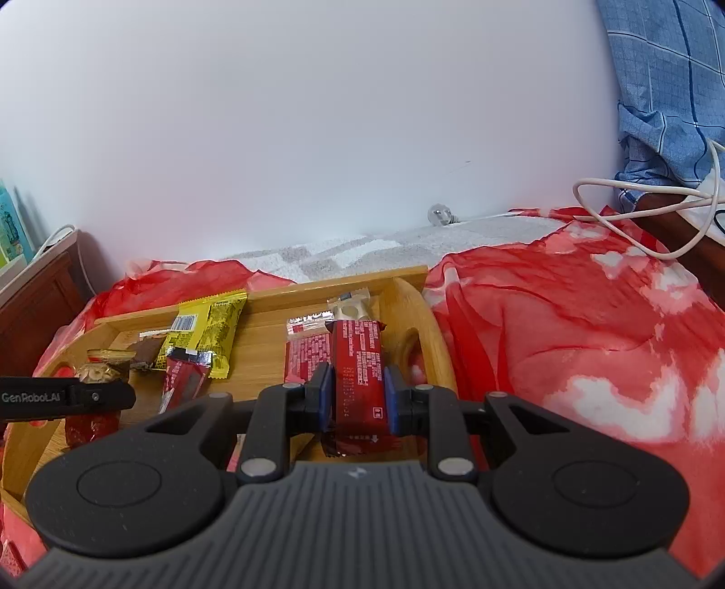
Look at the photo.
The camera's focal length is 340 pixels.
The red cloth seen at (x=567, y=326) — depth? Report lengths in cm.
21.6 centimetres.
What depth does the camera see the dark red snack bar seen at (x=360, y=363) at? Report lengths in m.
0.131 metres.
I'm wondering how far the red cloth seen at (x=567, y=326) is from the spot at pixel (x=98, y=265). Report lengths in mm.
762 millimetres.
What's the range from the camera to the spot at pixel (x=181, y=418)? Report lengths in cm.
7.4 centimetres.
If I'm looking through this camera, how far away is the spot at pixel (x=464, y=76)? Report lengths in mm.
366 millimetres.
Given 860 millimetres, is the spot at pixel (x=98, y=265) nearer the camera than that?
Yes.
